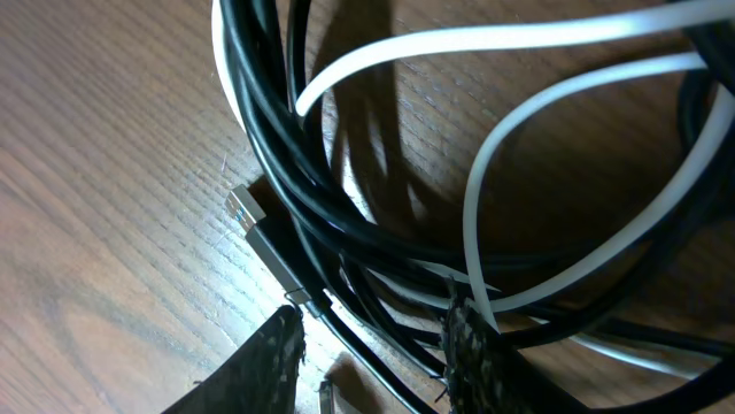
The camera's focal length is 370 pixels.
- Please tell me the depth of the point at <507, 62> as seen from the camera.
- around 3.5 in
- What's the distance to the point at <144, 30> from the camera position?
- around 4.5 in
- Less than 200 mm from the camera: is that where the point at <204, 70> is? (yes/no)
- yes
